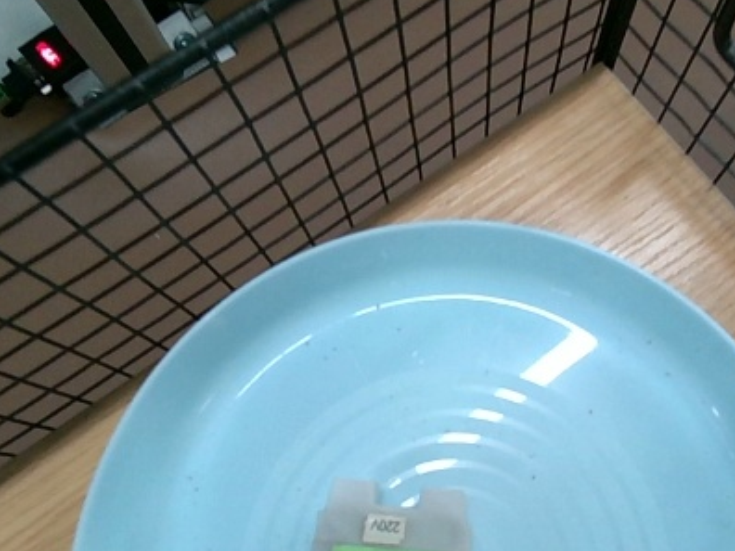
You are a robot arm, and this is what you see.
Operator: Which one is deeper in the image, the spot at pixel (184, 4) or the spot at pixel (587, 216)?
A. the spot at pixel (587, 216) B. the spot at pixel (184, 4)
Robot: B
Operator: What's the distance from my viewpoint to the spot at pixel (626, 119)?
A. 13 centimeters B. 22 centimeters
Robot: B
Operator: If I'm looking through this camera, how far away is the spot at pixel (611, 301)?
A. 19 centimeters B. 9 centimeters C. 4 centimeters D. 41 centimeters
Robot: A
